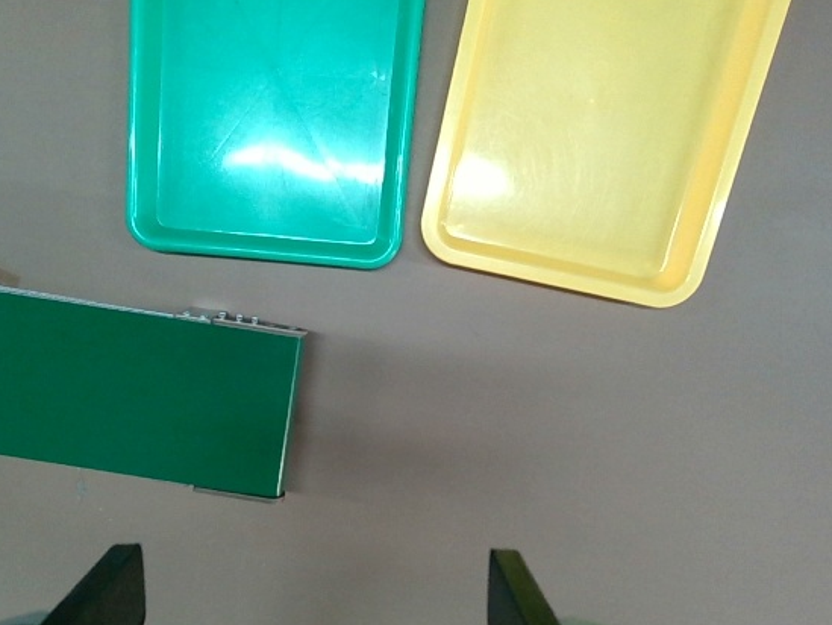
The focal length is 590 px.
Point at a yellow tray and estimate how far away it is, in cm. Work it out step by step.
Position in the image: (603, 97)
Endpoints: (452, 87), (742, 149)
Size in pixels = √((742 - 452)² + (149 - 87)²) = 297 px
Real size ≈ 26.5 cm
Distance = focal length × real size / size in pixels = 590 × 26.5 / 297 = 52.6 cm
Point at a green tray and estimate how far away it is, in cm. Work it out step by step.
Position in the image: (273, 90)
Endpoints: (128, 118), (412, 126)
Size in pixels = √((412 - 128)² + (126 - 118)²) = 284 px
Real size ≈ 25.3 cm
Distance = focal length × real size / size in pixels = 590 × 25.3 / 284 = 52.6 cm
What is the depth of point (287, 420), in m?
0.523
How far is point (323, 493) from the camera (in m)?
0.607
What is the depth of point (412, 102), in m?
0.514
